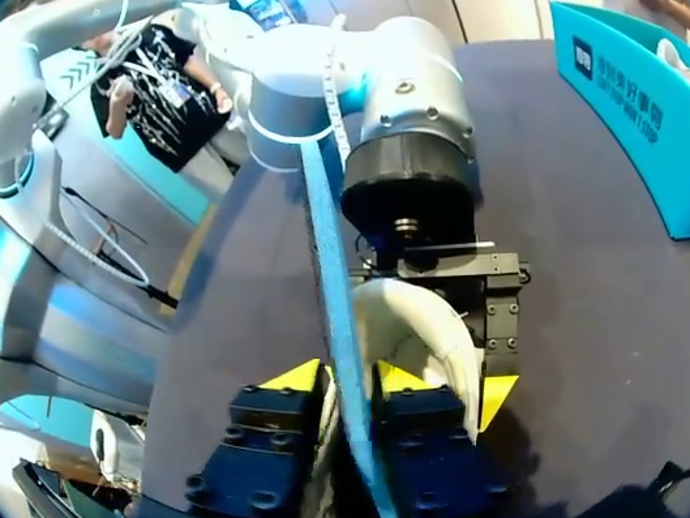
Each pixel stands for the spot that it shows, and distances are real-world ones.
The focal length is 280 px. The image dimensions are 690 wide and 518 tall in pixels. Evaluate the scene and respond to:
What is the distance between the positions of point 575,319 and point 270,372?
0.271 metres

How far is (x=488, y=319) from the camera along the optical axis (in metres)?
0.142

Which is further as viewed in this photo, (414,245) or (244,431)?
(414,245)

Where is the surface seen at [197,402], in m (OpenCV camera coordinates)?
(-0.177, 0.171, 0.261)

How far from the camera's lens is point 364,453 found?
0.215ft

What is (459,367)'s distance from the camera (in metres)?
0.099

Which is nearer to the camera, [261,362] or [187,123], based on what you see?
[261,362]

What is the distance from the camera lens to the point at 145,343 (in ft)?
1.795

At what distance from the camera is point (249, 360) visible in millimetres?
262

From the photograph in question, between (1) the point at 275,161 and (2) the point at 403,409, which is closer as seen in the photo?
(2) the point at 403,409

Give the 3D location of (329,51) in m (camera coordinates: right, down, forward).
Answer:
(-0.013, -0.167, 0.175)

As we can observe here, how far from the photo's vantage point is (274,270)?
0.313 meters

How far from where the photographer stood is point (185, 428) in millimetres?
248

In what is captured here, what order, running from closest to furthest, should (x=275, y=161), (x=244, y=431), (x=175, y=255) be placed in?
1. (x=244, y=431)
2. (x=275, y=161)
3. (x=175, y=255)

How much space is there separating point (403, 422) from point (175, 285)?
2354 mm

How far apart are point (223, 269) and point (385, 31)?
14.14 inches

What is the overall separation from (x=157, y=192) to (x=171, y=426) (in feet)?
7.491

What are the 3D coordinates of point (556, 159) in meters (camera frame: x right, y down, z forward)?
(0.230, -0.109, 0.219)

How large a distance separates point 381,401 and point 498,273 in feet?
0.332

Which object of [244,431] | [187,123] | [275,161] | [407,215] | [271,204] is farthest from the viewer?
[187,123]

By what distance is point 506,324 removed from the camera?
13.7 centimetres

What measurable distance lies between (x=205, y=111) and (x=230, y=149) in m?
0.220

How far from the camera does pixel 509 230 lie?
211 millimetres
